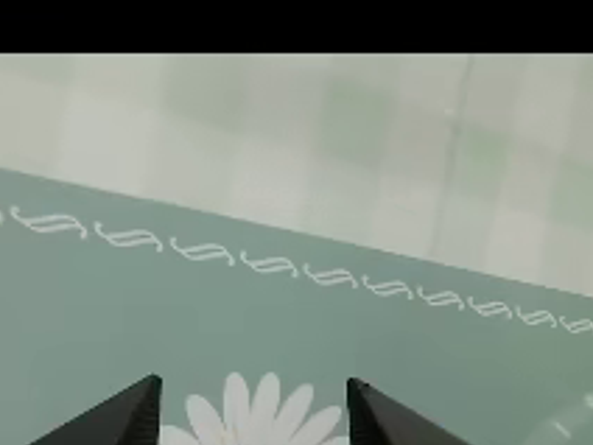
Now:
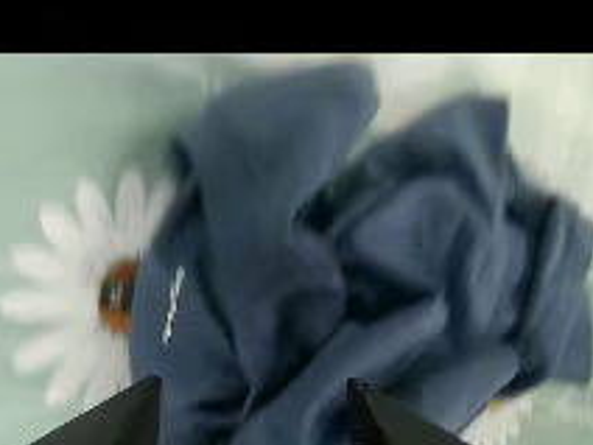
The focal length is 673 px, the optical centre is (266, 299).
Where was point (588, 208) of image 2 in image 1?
out of view
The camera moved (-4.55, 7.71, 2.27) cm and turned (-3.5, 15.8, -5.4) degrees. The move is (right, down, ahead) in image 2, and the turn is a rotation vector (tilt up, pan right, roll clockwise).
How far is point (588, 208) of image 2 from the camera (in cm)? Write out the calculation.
Same point in image 1: out of view, so can't triangulate
Depth by eye: about 53.0 cm
